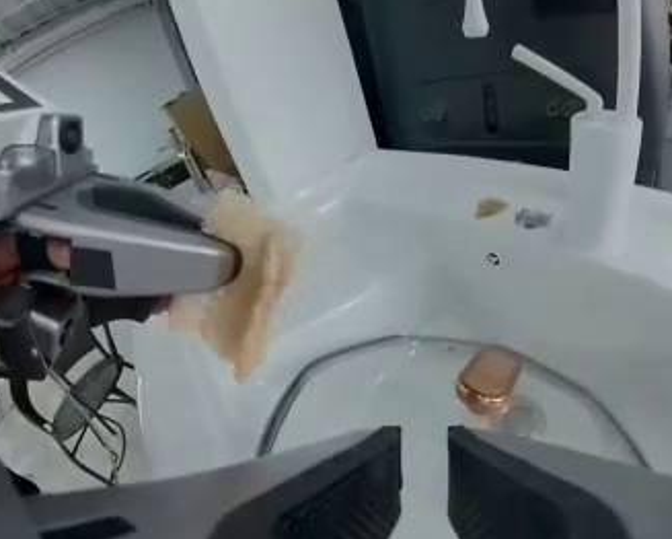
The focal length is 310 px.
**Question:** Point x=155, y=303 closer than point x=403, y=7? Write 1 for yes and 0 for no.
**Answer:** 1

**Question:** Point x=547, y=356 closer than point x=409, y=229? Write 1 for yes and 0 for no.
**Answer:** 1

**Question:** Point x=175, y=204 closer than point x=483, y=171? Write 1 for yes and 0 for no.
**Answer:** 1

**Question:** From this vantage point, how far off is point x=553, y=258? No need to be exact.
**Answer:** 24 cm

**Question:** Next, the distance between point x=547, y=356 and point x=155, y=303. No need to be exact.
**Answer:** 36 cm

